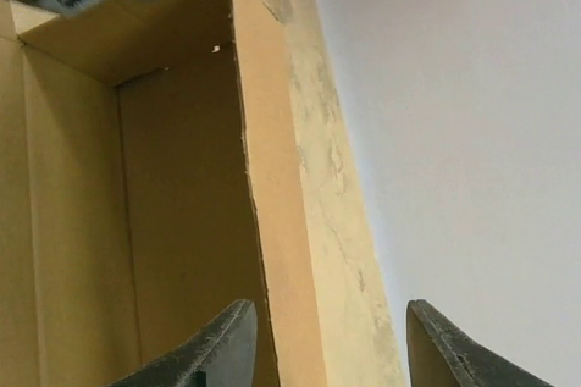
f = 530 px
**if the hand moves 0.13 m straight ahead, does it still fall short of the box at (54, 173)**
No.

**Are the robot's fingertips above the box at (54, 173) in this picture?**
No.

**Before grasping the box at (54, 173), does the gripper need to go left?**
Yes.

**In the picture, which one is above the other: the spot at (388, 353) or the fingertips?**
The fingertips.

